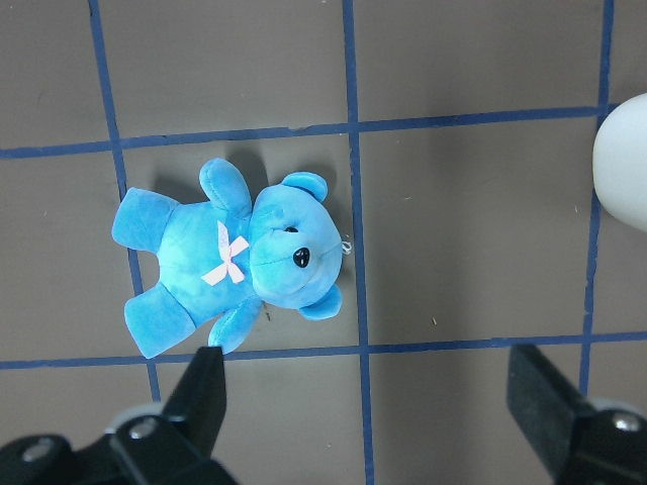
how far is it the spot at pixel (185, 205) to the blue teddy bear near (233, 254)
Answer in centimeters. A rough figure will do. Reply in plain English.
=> Looks like 7 centimetres.
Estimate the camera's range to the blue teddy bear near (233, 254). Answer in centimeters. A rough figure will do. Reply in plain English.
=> Its depth is about 42 centimetres.
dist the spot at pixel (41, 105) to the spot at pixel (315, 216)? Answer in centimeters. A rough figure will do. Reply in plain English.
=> Close to 30 centimetres.
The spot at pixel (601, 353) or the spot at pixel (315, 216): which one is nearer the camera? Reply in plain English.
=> The spot at pixel (315, 216) is nearer the lens.
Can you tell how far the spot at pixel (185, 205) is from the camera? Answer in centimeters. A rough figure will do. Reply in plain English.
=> The depth is 44 centimetres.
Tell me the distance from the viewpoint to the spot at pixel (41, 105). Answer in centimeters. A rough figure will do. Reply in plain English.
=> Estimated at 46 centimetres.
